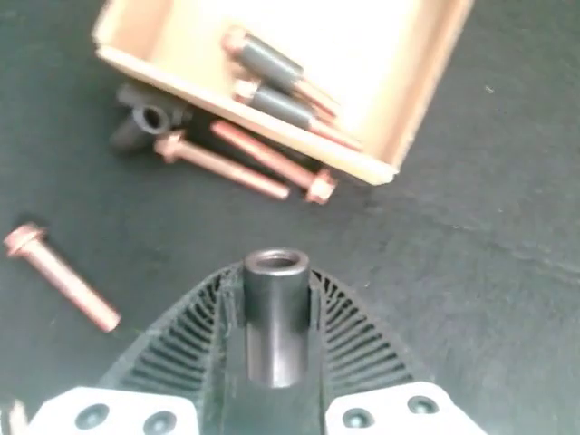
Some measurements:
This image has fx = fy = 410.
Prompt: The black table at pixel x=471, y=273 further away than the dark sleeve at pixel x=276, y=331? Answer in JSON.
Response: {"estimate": true}

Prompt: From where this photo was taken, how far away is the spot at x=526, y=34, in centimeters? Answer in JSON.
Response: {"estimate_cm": 23.5}

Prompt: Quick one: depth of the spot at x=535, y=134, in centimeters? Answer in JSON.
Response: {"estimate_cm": 23.6}

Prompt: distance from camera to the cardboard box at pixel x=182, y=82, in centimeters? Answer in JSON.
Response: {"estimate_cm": 19.3}

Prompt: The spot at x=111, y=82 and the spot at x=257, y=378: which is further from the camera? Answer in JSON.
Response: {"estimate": "spot at x=111, y=82"}

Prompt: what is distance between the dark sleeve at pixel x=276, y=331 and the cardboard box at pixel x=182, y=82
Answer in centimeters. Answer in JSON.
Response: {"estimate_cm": 13.2}

